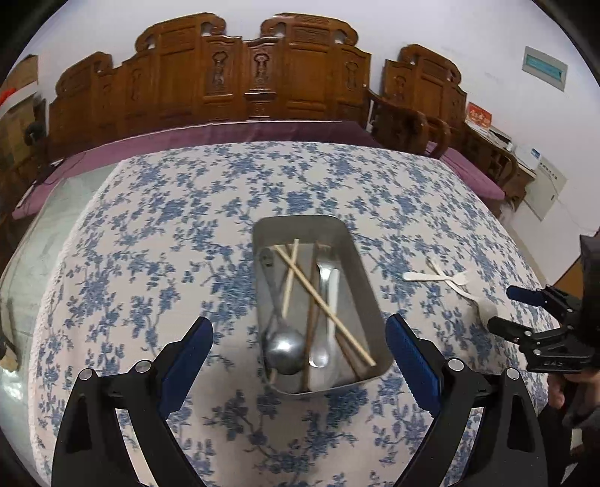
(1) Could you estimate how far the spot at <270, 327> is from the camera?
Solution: About 9.8 inches.
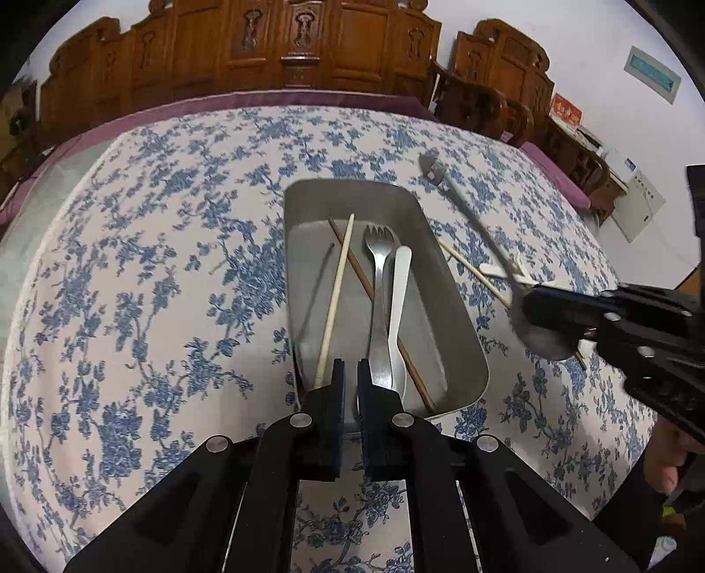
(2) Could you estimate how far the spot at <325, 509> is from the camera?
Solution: About 5.6 inches.
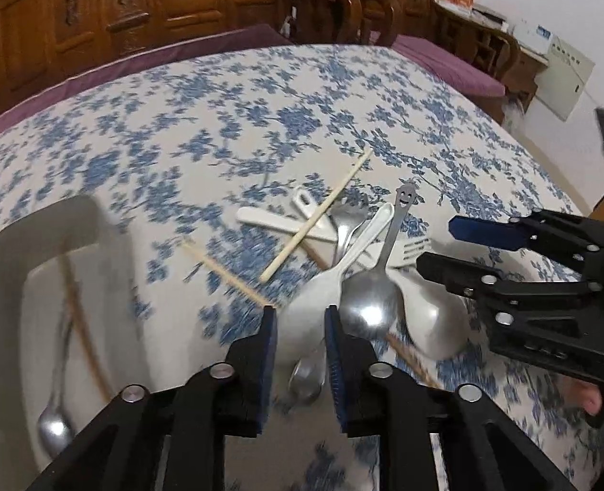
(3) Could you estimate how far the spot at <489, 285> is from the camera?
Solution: About 4.8 inches.
